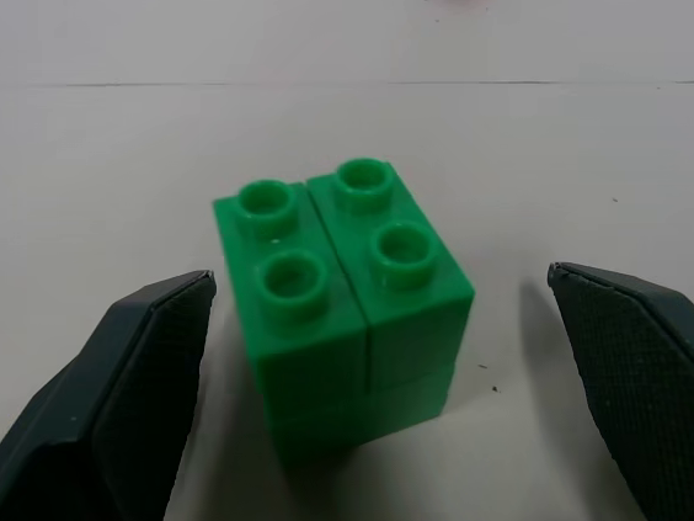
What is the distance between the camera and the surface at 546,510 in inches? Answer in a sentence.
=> It's roughly 3.3 in from the lens.
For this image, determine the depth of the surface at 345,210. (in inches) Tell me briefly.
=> Looks like 3.3 in.
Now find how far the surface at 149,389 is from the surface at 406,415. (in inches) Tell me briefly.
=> Somewhere around 1.8 in.
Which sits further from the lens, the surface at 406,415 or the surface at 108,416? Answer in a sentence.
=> The surface at 406,415, it's more distant.
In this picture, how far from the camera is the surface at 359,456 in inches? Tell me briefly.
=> Roughly 3.6 in from the viewpoint.
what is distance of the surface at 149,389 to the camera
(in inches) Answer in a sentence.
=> It's about 2.6 in away.
